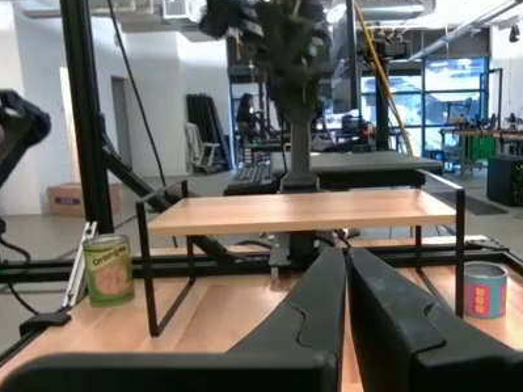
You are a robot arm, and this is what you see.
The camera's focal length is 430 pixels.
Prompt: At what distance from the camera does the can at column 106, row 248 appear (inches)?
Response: about 25.3 inches

